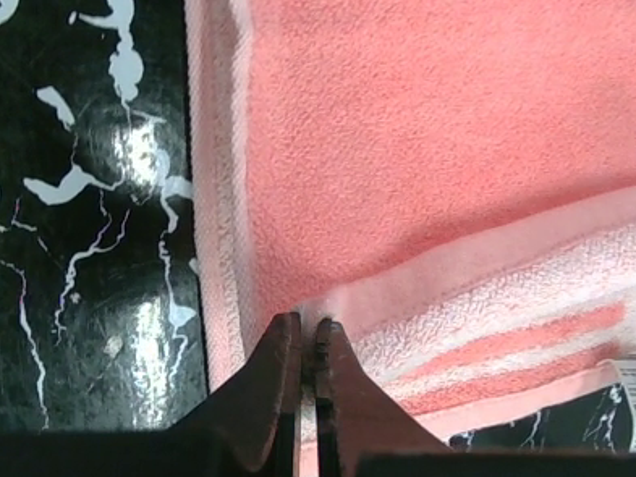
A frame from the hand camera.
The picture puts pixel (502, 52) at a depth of 0.20 m.
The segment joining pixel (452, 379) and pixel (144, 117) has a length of 0.13 m.
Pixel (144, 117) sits 0.17 m from the camera.
